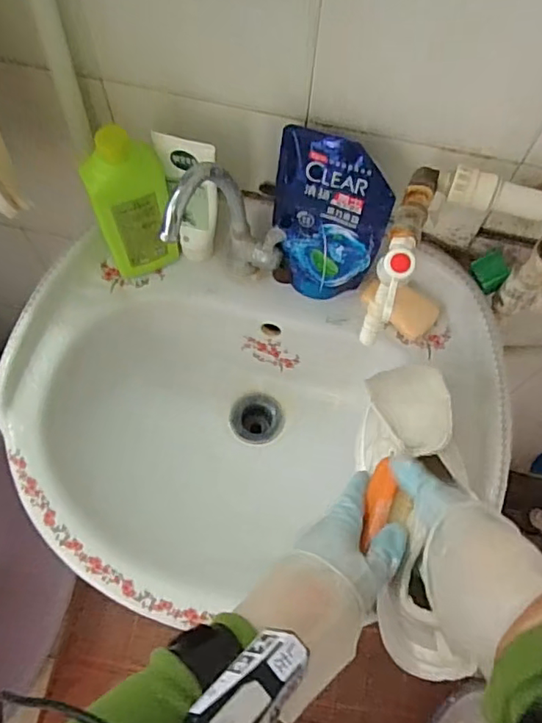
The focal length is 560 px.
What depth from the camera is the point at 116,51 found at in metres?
0.502

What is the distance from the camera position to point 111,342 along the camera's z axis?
63.4 centimetres

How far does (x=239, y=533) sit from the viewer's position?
674mm

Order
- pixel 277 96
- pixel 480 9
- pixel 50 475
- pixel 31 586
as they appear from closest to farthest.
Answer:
pixel 480 9 → pixel 277 96 → pixel 50 475 → pixel 31 586

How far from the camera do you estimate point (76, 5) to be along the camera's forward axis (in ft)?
1.519

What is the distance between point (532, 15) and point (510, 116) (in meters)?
0.075

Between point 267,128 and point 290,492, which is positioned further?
point 290,492

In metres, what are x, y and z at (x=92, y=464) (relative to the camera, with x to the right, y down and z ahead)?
(-0.194, 0.112, 0.612)

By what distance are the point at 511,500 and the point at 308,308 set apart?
0.832m

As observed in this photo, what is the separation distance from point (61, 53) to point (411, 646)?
57.3 cm

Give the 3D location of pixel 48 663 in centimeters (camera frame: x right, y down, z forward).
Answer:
(-42.8, 57.9, 108.1)

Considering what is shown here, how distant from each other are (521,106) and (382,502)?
352mm

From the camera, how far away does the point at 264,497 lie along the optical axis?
68.9cm

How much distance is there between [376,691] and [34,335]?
0.984m

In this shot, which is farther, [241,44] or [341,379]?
[341,379]

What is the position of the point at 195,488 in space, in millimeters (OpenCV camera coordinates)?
(-90, 152, 675)

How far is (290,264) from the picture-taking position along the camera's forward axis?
607 millimetres

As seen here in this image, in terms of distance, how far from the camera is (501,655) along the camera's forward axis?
32.2 cm

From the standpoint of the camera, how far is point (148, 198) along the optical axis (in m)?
0.541

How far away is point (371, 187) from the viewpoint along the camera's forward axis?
1.697 feet

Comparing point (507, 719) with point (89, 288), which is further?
point (89, 288)

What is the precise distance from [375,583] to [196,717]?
0.543ft

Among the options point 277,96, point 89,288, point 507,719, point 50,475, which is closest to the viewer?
point 507,719
